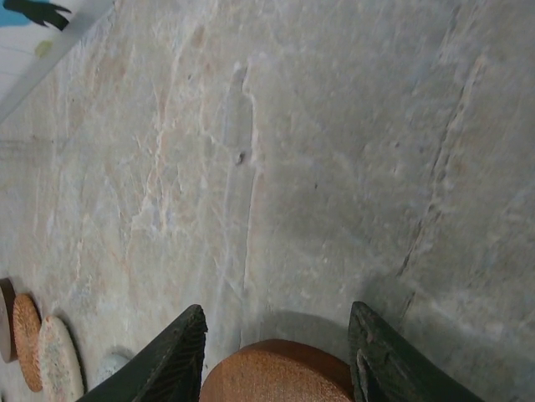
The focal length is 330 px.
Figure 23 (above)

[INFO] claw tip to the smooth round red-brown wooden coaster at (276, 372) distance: 2.3 centimetres.
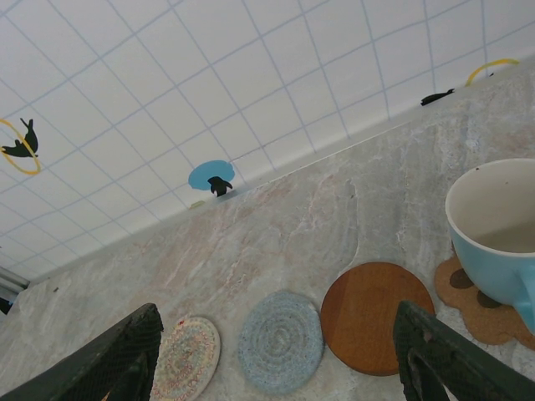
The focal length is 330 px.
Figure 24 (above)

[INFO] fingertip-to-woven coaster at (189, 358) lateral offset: 10.2 centimetres to the left.
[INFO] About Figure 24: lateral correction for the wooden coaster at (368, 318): Right.
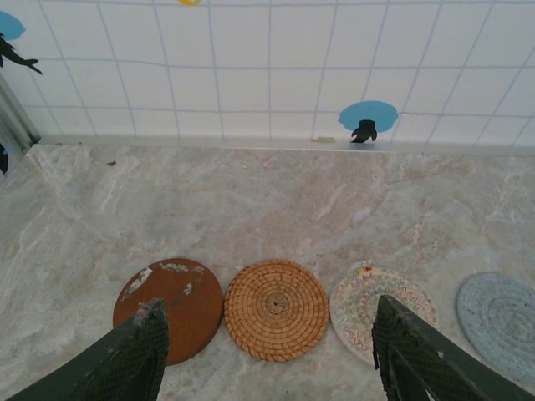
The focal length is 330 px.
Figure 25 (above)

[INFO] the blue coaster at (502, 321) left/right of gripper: Right.
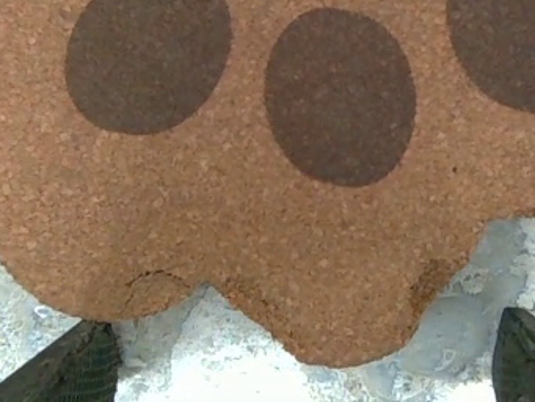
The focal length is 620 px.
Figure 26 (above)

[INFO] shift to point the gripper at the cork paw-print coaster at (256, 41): 0.7 centimetres to the left, 4.6 centimetres up.
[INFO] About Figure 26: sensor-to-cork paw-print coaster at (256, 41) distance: 8.3 centimetres.
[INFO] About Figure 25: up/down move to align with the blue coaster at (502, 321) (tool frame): 18.0 centimetres down.
